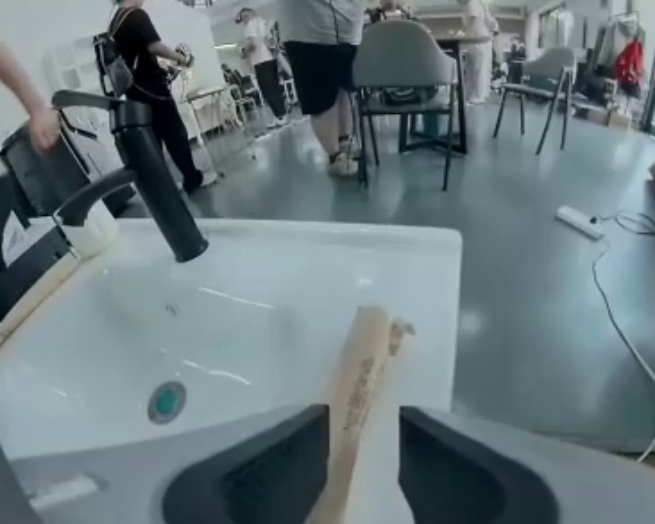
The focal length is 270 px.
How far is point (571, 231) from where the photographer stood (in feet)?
2.919

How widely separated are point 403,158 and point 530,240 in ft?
3.627

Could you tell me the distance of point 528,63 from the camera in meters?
1.523

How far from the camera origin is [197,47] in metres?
3.429

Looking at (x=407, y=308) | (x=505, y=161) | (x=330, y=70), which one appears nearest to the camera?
(x=407, y=308)

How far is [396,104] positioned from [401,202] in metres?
0.483

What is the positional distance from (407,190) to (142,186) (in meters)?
1.319

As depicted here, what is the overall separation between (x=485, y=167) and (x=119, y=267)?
5.919 ft

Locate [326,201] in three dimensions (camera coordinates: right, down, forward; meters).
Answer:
(-0.008, -0.334, 1.468)

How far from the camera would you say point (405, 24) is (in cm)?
82.6

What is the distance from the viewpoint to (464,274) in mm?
857

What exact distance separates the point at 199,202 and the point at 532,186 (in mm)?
2175

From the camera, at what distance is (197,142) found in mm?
3861

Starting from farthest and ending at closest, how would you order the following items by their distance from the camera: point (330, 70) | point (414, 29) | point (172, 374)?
point (330, 70) > point (414, 29) > point (172, 374)

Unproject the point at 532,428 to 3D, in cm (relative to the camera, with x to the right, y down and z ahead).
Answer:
(46.6, 38.9, 45.4)

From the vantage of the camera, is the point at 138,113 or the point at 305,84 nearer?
the point at 138,113

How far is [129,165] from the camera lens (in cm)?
23.6

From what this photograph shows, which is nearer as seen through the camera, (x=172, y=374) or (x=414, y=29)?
(x=172, y=374)

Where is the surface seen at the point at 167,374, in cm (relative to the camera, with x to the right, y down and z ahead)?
(-20.1, 13.6, 30.0)

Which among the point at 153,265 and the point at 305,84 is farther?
the point at 305,84

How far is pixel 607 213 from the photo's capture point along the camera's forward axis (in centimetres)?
92.2

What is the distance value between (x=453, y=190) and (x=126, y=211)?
2584mm

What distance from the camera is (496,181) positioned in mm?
1303
